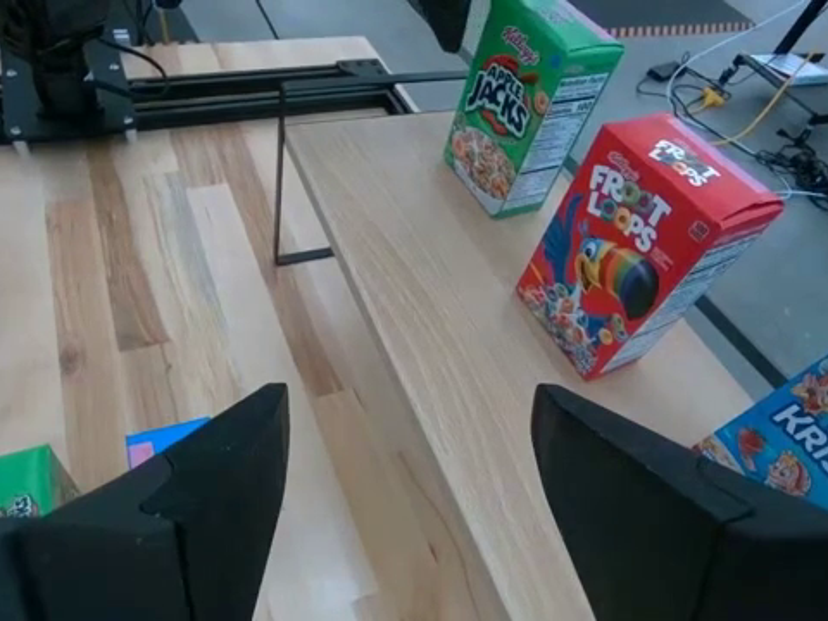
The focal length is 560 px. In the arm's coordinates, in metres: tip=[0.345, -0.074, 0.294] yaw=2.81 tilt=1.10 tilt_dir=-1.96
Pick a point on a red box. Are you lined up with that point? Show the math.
Red box: at (668, 209)
Going straight down, the gripper lands: below the picture
Offset right in the picture: about 0.123 m
Offset up in the picture: about 0.131 m
Picture right, in the arm's axes = (cos(yaw), sin(yaw)) = (cos(2.81), sin(2.81)) = (-0.946, 0.326)
Picture up, in the arm's axes = (-sin(yaw), cos(yaw)) = (-0.326, -0.946)
Move = offset right * picture right + offset up * picture up = 0.123 * (-0.946, 0.326) + 0.131 * (-0.326, -0.946) = (-0.159, -0.084) m
Target = tip + move = (0.345, -0.074) + (-0.159, -0.084) = (0.186, -0.158) m
Distance to move = sqrt((-0.159)^2 + (-0.084)^2) = 0.180 m
Lined up (within 0.02 m)? 0.180 >= 0.02, so no
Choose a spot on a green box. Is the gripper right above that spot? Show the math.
Green box: at (545, 54)
Going straight down, the gripper lands: below the picture
Offset right in the picture: about 0.093 m
Offset up in the picture: about 0.249 m
Picture right, in the arm's axes = (cos(yaw), sin(yaw)) = (cos(2.81), sin(2.81)) = (-0.946, 0.326)
Picture up, in the arm's axes = (-sin(yaw), cos(yaw)) = (-0.326, -0.946)
Move = offset right * picture right + offset up * picture up = 0.093 * (-0.946, 0.326) + 0.249 * (-0.326, -0.946) = (-0.169, -0.205) m
Target = tip + move = (0.345, -0.074) + (-0.169, -0.205) = (0.176, -0.279) m
Distance to move = sqrt((-0.169)^2 + (-0.205)^2) = 0.266 m
Lined up (within 0.02 m)? 0.266 >= 0.02, so no
